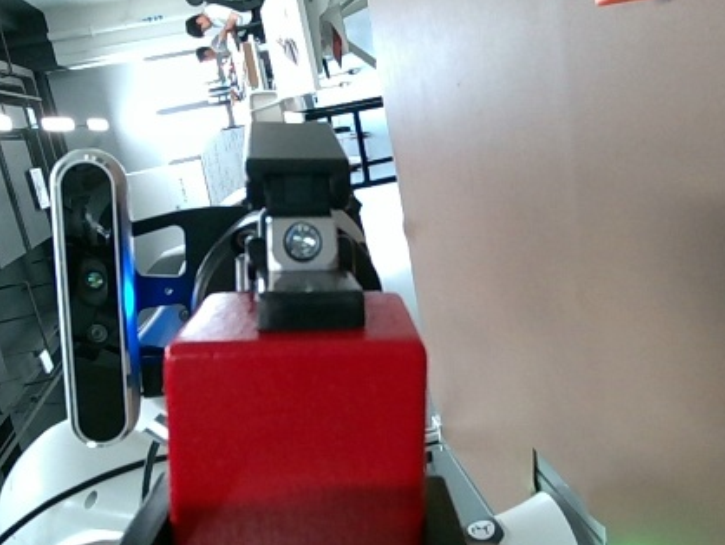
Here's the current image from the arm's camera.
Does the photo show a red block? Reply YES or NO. YES
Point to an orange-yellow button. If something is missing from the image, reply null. null
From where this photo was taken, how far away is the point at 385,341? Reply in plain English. It's about 12.9 centimeters away.
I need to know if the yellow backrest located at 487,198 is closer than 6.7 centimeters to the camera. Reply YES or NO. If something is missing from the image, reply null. null
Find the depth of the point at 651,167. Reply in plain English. Roughly 56.3 centimeters.
